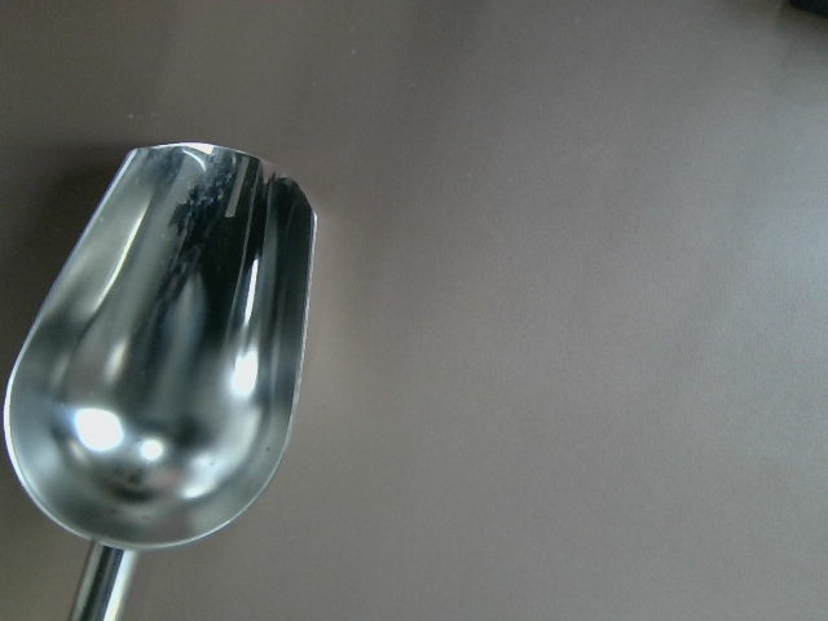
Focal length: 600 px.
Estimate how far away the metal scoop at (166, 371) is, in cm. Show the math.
True size: about 15.0 cm
Endpoints: (84, 537), (268, 168)
Size in pixels = sqrt((268 - 84)^2 + (537 - 168)^2) = 412 px
Depth = focal length * true size / size in pixels = 600 * 15.0 / 412 = 21.8 cm
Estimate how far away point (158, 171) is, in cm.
21.8
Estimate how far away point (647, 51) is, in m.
0.24
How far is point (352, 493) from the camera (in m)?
0.27
